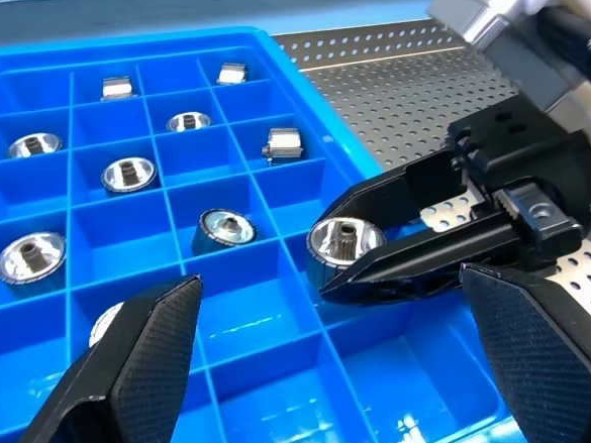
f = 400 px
Estimate the real-world distance between the spot at column 381, row 285 and the spot at column 170, row 360. (in m) Digits only.
0.086
Estimate the real-world distance between the spot at column 272, row 259 and the spot at column 57, row 69. (in m) Digits only.
0.215
Estimate the real-world distance between the spot at column 104, row 17 and the spot at column 212, row 241. (in m) Digits only.
0.402
depth of the spot at column 381, row 285
(in m) Digits only.
0.145
Quick one: depth of the spot at column 170, row 360, in m? Digits only.
0.081
the camera and the spot at column 212, row 241 more than 0.08 metres apart? Reply YES or NO.
YES
